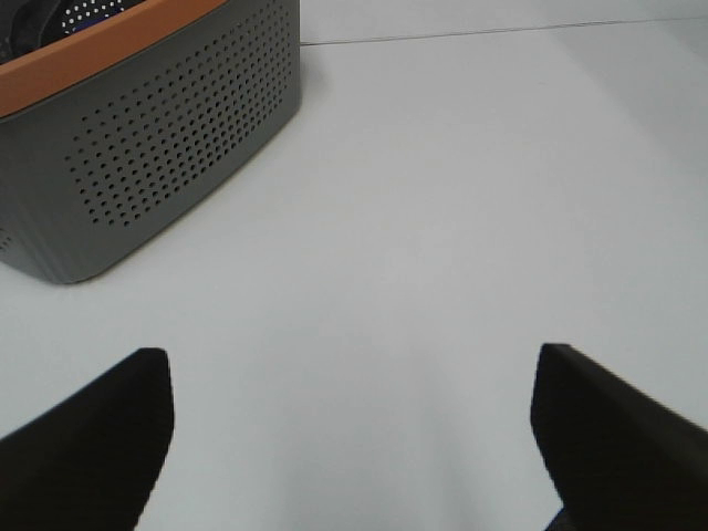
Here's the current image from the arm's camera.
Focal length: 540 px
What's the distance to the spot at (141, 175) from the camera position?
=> 429 mm
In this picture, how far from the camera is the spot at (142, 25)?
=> 357 mm
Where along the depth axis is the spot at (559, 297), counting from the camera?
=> 447 mm
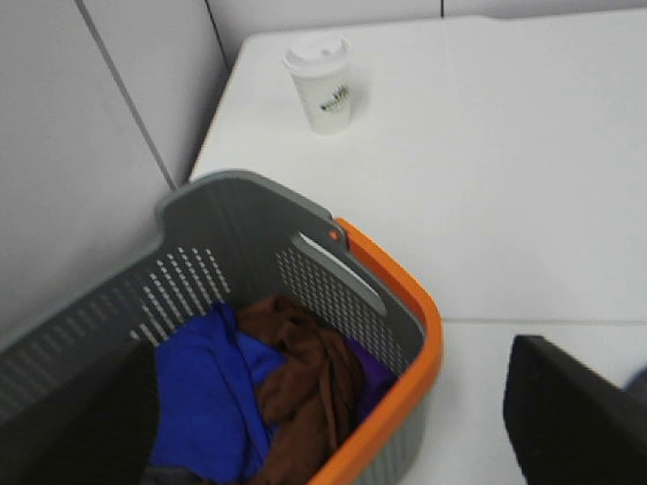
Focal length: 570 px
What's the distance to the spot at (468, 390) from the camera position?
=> 526 mm
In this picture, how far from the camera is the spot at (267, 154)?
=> 798 mm
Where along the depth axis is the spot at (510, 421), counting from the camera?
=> 119 mm
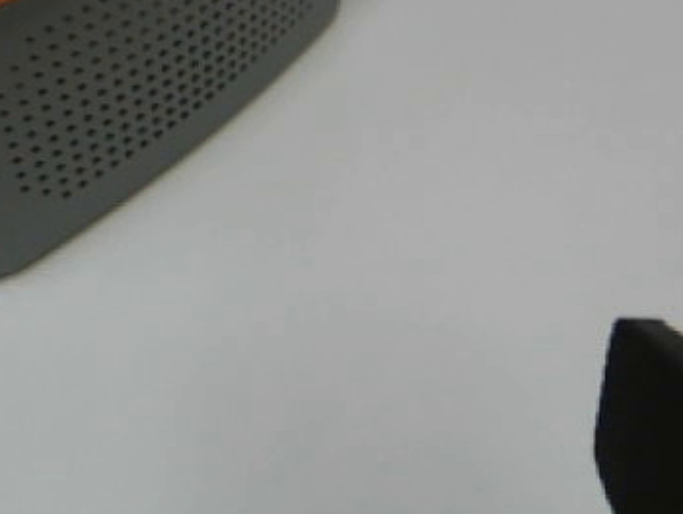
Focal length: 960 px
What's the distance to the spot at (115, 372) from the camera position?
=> 471 mm
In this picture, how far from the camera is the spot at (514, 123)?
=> 589 mm
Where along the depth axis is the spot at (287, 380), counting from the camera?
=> 472 mm
